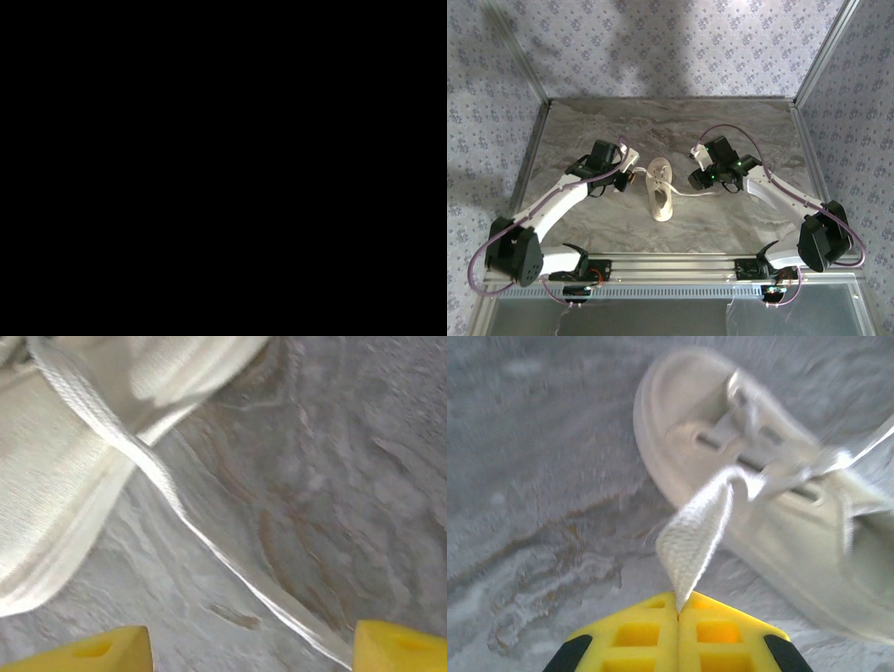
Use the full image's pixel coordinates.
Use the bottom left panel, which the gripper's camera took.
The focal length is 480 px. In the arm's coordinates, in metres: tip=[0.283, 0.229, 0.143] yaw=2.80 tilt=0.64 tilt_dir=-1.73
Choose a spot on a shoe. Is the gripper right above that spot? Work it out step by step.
Shoe: at (38, 453)
Going straight down, the gripper lands at: (290, 595)
Offset right in the image ≈ -0.084 m
Offset up in the image ≈ 0.055 m
Image right, in the arm's axes = (cos(yaw), sin(yaw)) = (cos(2.80), sin(2.80)) = (-0.942, 0.335)
Image up, in the arm's axes = (-sin(yaw), cos(yaw)) = (-0.335, -0.942)
Move = offset right * image right + offset up * image up = -0.084 * (-0.942, 0.335) + 0.055 * (-0.335, -0.942) = (0.061, -0.080) m
Target = tip + move = (0.283, 0.229) + (0.061, -0.080) = (0.344, 0.149) m
Length of the move = sqrt(0.061^2 + (-0.080)^2) = 0.101 m
Lined up (within 0.02 m)? 0.101 >= 0.02, so no
